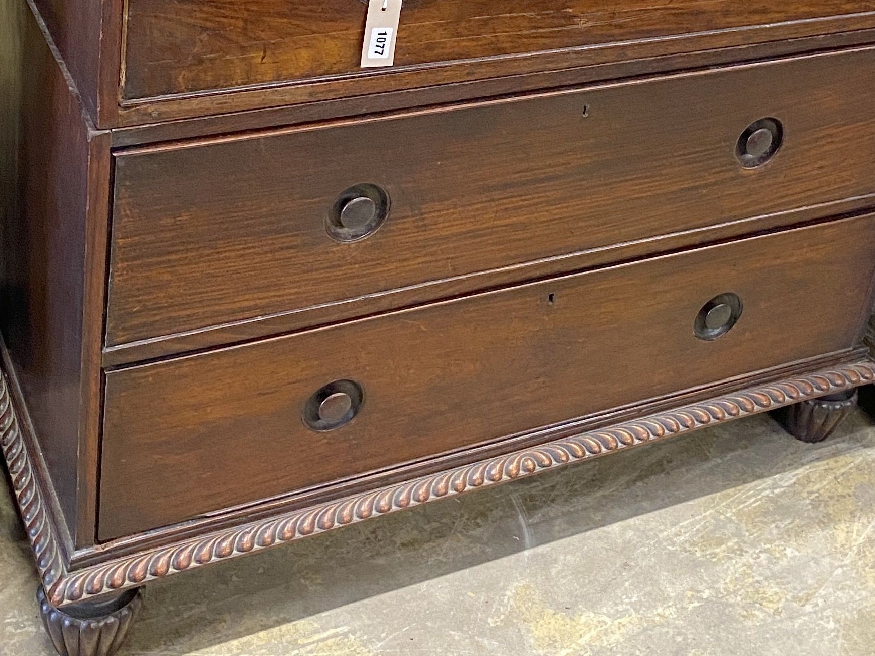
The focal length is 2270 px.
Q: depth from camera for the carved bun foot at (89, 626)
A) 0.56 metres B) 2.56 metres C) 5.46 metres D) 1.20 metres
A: B)
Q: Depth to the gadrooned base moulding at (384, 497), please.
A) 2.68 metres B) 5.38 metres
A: A)
